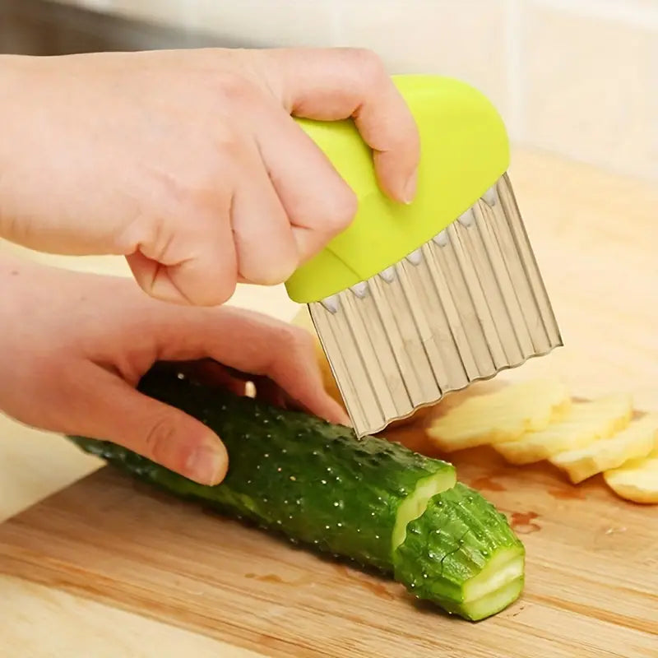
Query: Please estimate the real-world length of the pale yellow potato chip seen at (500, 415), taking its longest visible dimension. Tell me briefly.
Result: 5.4 cm or so.
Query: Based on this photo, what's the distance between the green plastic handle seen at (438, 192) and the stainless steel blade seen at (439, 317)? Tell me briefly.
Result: ~4.4 cm
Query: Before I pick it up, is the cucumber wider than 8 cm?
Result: No
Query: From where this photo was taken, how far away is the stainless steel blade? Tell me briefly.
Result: That's 63.2 cm.
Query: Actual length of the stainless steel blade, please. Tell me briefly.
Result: I'd say 8.0 cm.
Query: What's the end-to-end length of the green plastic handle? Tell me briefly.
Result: My estimate is 9.1 cm.
